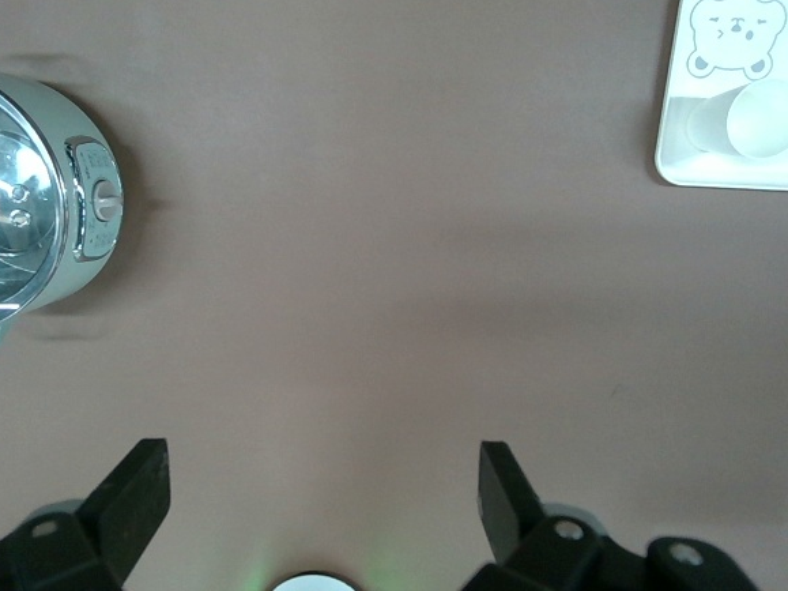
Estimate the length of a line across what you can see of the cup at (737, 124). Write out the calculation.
Real span ~ 6.1 cm
Edges: (737, 89), (737, 154)
Span in the image = 154 - 89 = 65 px
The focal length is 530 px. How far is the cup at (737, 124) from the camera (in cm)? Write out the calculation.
Distance from the camera = focal length * real span / span in the image = 530 * 6.1 / 65 = 49.7 cm
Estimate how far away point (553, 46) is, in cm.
56.9
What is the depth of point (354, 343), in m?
0.636
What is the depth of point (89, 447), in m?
0.664
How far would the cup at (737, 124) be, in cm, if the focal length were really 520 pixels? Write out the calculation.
Distance from the camera = focal length * real span / span in the image = 520 * 6.1 / 65 = 48.8 cm
